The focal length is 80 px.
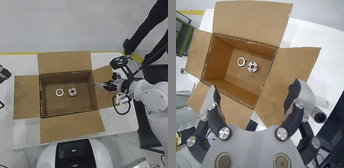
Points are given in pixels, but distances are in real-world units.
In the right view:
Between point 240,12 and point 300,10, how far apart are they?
1083mm

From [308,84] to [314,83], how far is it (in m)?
0.025

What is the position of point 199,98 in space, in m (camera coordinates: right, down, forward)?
(-0.268, 0.067, 0.319)

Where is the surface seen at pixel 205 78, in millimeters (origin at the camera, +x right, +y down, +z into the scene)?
(-278, -28, 368)

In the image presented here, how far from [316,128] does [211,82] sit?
0.570 meters

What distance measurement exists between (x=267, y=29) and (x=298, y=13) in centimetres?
106.4

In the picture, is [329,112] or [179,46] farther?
[179,46]

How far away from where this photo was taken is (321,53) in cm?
33.6

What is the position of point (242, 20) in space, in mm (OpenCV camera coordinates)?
(-59, -220, 244)

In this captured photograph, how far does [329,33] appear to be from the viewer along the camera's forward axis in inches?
12.44

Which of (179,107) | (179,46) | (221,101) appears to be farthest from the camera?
(179,46)

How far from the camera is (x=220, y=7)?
25.7 cm

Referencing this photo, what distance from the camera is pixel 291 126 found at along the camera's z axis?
0.066 m

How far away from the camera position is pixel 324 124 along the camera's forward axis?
0.831 meters

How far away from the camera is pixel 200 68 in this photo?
0.339m

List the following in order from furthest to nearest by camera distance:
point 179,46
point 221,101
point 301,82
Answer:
point 179,46, point 221,101, point 301,82

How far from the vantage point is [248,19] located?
23.6 cm

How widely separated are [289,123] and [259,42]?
258 millimetres

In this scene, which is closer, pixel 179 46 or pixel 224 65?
pixel 224 65

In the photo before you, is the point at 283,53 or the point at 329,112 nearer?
the point at 283,53

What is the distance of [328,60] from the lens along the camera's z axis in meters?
0.331

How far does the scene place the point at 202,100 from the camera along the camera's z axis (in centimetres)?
31.6

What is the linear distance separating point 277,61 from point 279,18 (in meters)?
0.126
